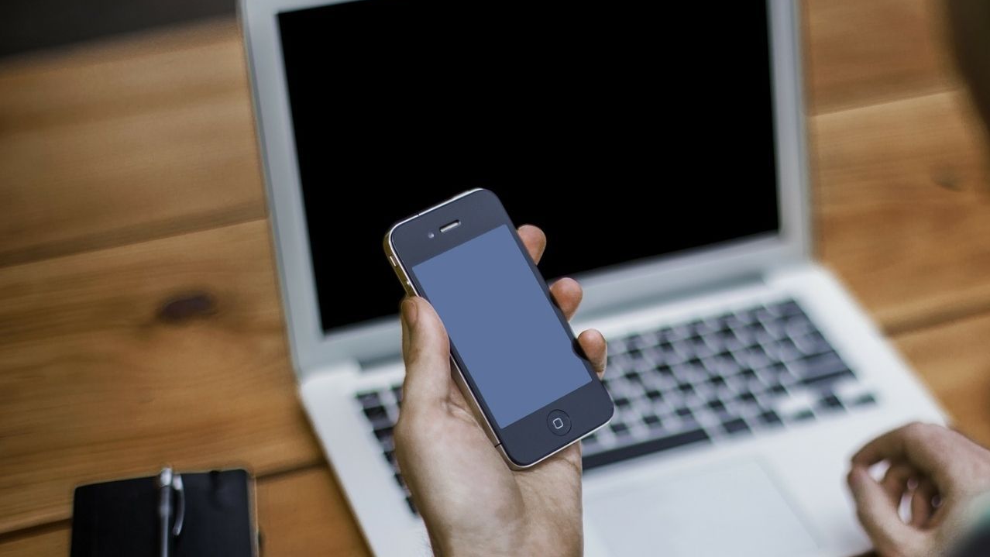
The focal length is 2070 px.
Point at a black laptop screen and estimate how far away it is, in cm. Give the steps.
Position in the image: (536, 113)
Endpoints: (298, 149), (771, 78)
Span in pixels = √((771 − 298)² + (149 − 78)²) = 478 px
True span ≈ 25.6 cm
Distance from the camera = focal length × true span / span in pixels = 2070 × 25.6 / 478 = 110.9 cm
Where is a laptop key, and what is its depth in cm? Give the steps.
Position in the image: (644, 448)
Endpoints: (583, 463), (707, 434)
Span in pixels = √((707 − 583)² + (463 − 434)²) = 127 px
True span ≈ 6.5 cm
Distance from the camera = focal length × true span / span in pixels = 2070 × 6.5 / 127 = 105.9 cm
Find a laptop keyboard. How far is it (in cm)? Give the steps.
Position in the image: (696, 386)
Endpoints: (376, 436), (841, 362)
Span in pixels = √((841 − 376)² + (436 − 362)²) = 471 px
True span ≈ 25.1 cm
Distance from the camera = focal length × true span / span in pixels = 2070 × 25.1 / 471 = 110.3 cm
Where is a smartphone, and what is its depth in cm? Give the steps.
Position in the image: (501, 327)
Endpoints: (434, 207), (568, 444)
Span in pixels = √((568 − 434)² + (444 − 207)²) = 272 px
True span ≈ 13.2 cm
Distance from the camera = focal length × true span / span in pixels = 2070 × 13.2 / 272 = 100.5 cm
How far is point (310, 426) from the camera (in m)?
1.089
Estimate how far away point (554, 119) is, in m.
1.113
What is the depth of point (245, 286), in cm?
117.2
